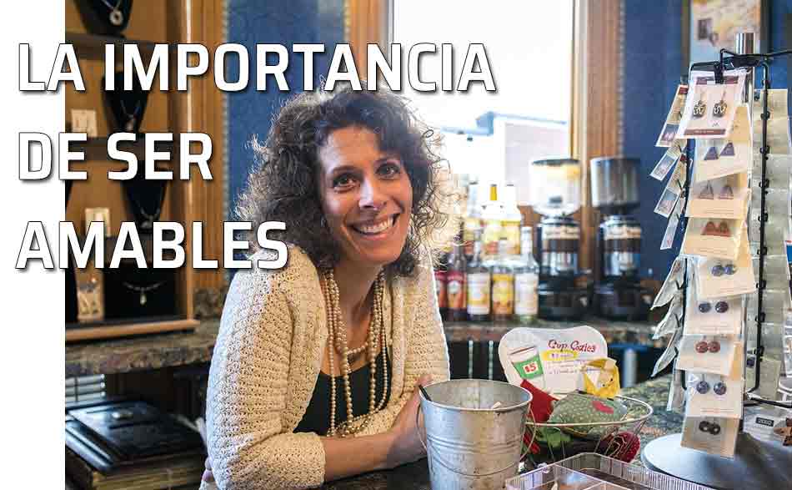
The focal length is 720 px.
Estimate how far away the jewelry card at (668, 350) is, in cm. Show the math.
Edge pixels: (681, 328), (654, 376)
Real size: about 8.2 cm
Apparent size = sqrt((681 - 654)^2 + (376 - 328)^2) = 55 px
Depth = focal length * real size / apparent size = 720 * 8.2 / 55 = 107.3 cm
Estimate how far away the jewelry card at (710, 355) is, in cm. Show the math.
Edge pixels: (678, 350), (733, 355)
Real size: about 7.5 cm
Apparent size = sqrt((733 - 678)^2 + (355 - 350)^2) = 55 px
Depth = focal length * real size / apparent size = 720 * 7.5 / 55 = 98.2 cm
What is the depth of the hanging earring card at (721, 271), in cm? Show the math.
Edge pixels: (694, 273), (753, 264)
Real size: about 8.0 cm
Apparent size = sqrt((753 - 694)^2 + (273 - 264)^2) = 60 px
Depth = focal length * real size / apparent size = 720 * 8.0 / 60 = 96.0 cm
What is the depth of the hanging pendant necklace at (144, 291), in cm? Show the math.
Edge pixels: (122, 283), (162, 284)
Real size: about 12.7 cm
Apparent size = sqrt((162 - 122)^2 + (284 - 283)^2) = 40 px
Depth = focal length * real size / apparent size = 720 * 12.7 / 40 = 228.6 cm
